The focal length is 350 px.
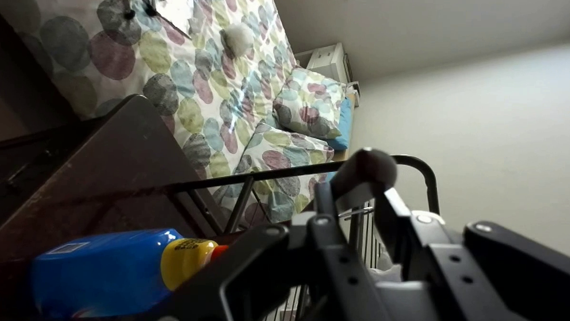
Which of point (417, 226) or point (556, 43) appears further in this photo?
point (556, 43)

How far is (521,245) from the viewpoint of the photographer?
0.108m

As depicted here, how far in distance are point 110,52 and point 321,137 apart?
4.606 ft

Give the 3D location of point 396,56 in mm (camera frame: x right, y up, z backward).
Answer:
(1063, 992, -3324)

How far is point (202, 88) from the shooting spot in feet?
4.881

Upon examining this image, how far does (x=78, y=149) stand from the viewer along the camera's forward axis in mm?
457

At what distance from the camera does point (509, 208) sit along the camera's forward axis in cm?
180.2

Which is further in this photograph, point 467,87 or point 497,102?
point 467,87

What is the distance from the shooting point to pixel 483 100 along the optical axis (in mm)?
2631

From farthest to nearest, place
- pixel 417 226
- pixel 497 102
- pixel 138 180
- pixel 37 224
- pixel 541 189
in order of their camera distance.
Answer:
pixel 497 102, pixel 541 189, pixel 138 180, pixel 37 224, pixel 417 226

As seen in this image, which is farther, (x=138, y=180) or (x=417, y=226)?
(x=138, y=180)

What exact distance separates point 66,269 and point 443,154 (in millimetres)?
2348

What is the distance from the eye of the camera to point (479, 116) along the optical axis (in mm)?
2495

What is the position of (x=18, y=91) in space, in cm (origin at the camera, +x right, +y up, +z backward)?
(-88.1, 23.0, -118.5)

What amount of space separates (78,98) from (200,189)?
0.754m

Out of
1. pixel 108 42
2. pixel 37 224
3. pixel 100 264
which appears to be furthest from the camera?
pixel 108 42

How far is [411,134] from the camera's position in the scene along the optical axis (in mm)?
2627

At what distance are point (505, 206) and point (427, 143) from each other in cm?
75.3

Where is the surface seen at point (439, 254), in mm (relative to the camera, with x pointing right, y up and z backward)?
(44, -27, -98)

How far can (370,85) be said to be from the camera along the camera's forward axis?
3504 millimetres

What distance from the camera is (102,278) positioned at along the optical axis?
0.347 metres

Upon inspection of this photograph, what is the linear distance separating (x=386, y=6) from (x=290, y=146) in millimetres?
2065

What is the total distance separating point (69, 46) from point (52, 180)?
839mm
